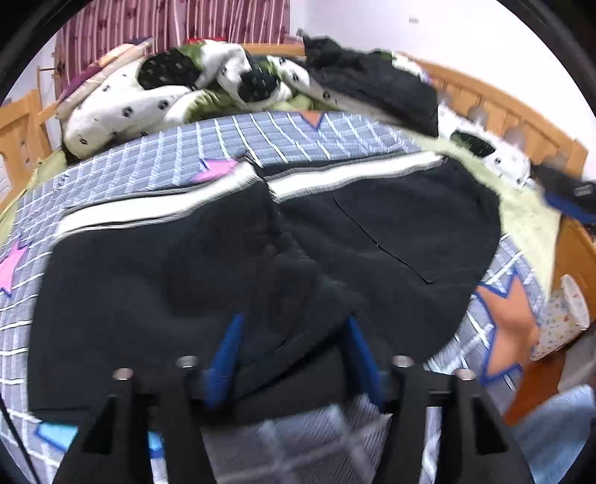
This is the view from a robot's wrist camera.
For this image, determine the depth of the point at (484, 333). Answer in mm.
Approximately 158 millimeters
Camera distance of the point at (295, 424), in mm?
Approximately 113 millimeters
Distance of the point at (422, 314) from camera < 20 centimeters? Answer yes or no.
Yes
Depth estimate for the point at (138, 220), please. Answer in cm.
Approximately 19.1 centimeters
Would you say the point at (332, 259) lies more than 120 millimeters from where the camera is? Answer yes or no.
Yes
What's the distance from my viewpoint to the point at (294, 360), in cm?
Approximately 12.7 centimeters
